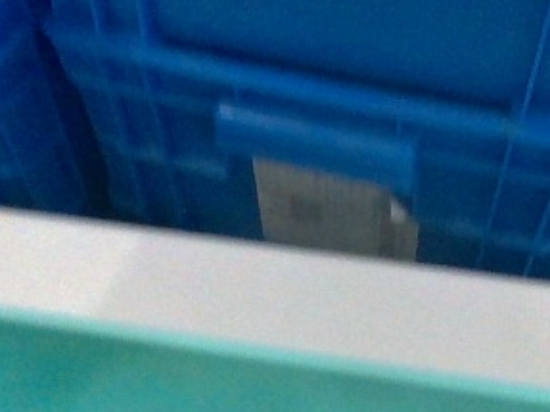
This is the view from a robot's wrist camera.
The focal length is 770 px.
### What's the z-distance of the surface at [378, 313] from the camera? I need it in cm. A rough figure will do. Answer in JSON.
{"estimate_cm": 34}

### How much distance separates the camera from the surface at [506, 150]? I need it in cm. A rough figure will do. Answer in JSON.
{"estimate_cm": 36}

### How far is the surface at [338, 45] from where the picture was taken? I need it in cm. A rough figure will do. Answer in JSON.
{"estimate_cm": 36}

